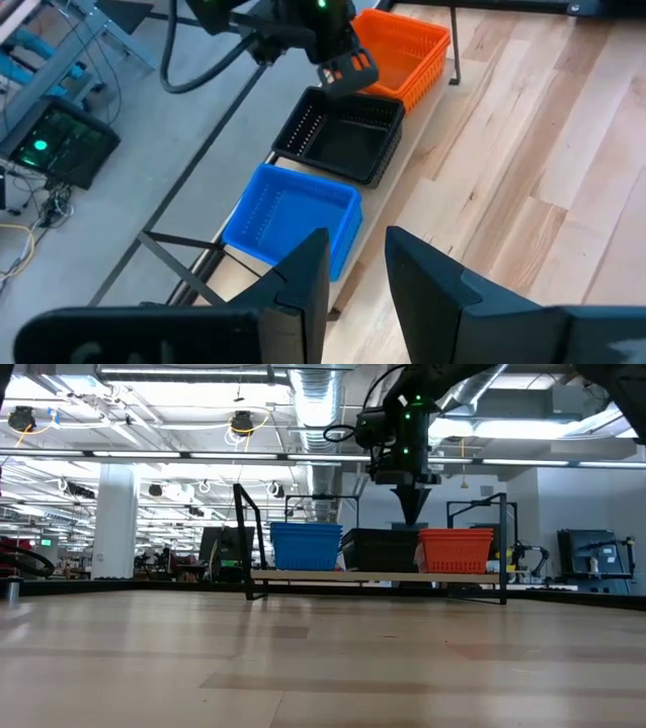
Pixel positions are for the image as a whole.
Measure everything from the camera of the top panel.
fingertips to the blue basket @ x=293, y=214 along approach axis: 325 millimetres
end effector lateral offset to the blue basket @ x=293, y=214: left by 57 millimetres
